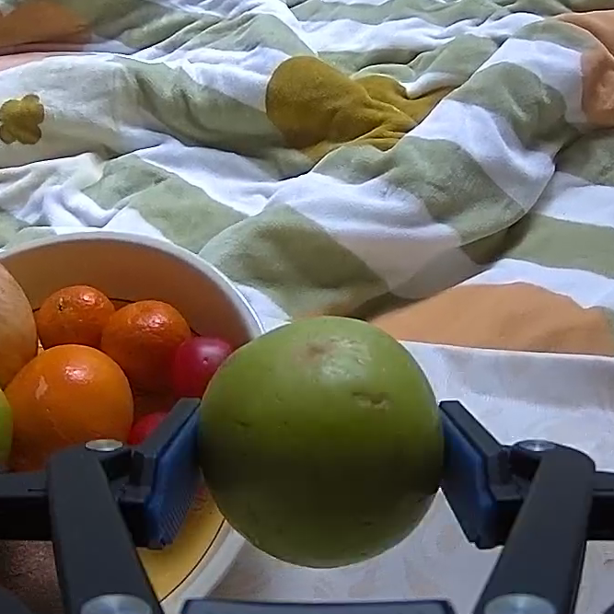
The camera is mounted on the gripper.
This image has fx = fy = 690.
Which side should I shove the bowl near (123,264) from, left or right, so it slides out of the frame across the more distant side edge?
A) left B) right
A
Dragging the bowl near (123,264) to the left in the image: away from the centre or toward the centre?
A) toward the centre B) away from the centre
B
